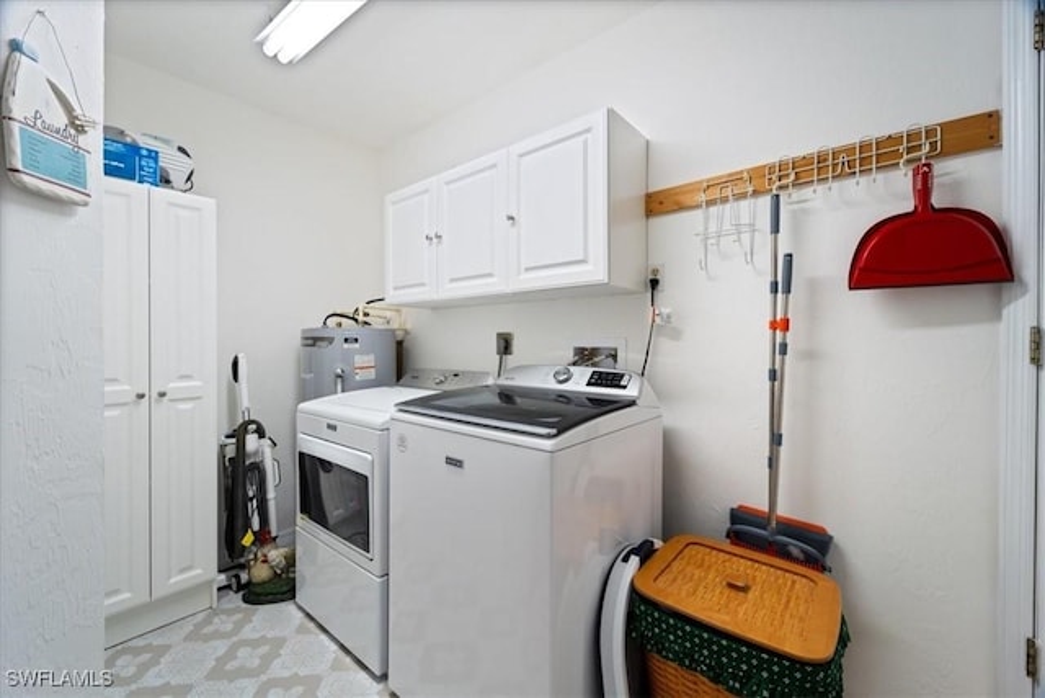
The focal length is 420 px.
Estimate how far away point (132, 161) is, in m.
1.887
